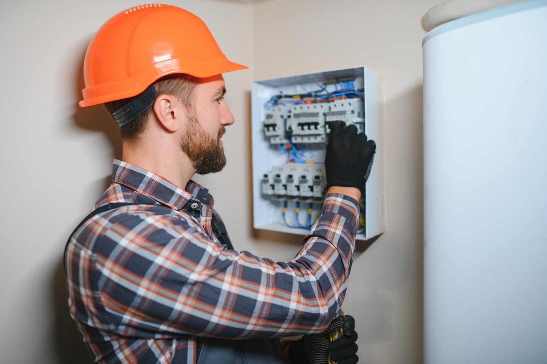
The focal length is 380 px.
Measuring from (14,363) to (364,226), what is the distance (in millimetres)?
984

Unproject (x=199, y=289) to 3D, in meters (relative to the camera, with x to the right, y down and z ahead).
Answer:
(-0.13, 0.19, 0.67)

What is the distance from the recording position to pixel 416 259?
117 centimetres

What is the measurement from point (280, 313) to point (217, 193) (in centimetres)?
78

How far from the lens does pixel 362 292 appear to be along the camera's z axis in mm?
1313

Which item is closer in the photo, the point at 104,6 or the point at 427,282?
the point at 427,282

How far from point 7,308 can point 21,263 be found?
102 millimetres

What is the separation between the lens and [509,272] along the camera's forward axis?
72cm

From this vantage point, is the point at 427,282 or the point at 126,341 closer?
the point at 126,341

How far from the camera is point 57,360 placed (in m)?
0.95

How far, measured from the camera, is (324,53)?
51.9 inches

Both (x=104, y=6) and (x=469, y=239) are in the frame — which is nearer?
(x=469, y=239)

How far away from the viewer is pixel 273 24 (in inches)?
57.1

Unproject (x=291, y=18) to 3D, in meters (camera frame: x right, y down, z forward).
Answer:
(0.07, -0.60, 1.39)

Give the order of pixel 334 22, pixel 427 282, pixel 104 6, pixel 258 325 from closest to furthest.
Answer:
pixel 258 325, pixel 427 282, pixel 104 6, pixel 334 22

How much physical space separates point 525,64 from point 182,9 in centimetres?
76

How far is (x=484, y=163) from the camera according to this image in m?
0.72

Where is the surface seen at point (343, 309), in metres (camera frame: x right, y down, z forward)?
(0.26, 0.46, 1.37)

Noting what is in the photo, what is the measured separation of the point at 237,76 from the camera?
4.82 feet

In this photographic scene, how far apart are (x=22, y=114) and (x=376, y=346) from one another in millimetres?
1256

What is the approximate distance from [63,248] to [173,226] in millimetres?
444

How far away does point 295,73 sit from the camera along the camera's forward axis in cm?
140

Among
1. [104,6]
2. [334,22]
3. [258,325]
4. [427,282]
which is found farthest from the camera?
[334,22]
